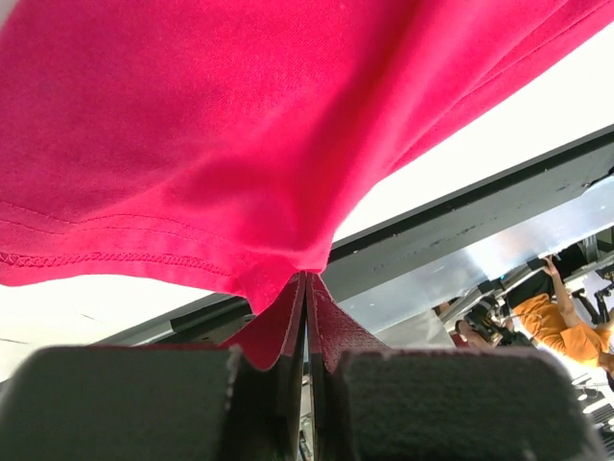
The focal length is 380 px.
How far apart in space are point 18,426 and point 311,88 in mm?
126

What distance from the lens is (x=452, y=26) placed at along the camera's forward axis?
0.118m

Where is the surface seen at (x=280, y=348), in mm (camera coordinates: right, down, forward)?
(-6, 23, 77)

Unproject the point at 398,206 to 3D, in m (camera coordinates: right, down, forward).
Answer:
(0.065, -0.022, 0.276)

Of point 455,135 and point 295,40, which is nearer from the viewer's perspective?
point 295,40

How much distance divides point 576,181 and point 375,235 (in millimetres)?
246

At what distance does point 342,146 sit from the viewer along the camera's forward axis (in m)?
0.156

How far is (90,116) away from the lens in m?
0.110

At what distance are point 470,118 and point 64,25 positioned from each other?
161 mm

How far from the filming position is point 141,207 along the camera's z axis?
0.504 feet

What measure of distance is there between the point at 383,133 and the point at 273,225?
7.0cm

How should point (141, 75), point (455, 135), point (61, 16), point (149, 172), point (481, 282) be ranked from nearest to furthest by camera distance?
point (61, 16)
point (141, 75)
point (149, 172)
point (455, 135)
point (481, 282)

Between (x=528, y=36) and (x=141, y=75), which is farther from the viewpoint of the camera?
(x=528, y=36)

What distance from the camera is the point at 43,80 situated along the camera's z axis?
0.096 metres

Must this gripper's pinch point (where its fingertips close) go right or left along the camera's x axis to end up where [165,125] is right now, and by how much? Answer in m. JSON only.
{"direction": "left", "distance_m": 0.045}

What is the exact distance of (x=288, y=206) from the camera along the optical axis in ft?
0.593

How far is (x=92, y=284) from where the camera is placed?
200 mm

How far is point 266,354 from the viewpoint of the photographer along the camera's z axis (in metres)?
0.072

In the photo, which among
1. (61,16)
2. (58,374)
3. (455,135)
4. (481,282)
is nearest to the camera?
(58,374)

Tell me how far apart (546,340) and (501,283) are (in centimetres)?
176.4

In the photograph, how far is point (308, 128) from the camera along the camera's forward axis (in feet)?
0.493

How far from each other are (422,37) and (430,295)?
64.0 centimetres

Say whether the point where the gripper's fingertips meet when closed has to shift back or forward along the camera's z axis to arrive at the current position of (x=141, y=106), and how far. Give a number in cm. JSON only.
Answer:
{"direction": "back", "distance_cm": 3.6}

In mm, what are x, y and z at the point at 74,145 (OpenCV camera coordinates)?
(-73, -28, 115)

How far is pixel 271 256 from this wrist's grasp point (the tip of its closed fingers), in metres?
0.059

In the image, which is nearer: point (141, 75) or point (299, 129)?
point (141, 75)

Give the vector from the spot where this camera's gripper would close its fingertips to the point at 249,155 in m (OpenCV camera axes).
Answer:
(-0.023, -0.050, 0.003)
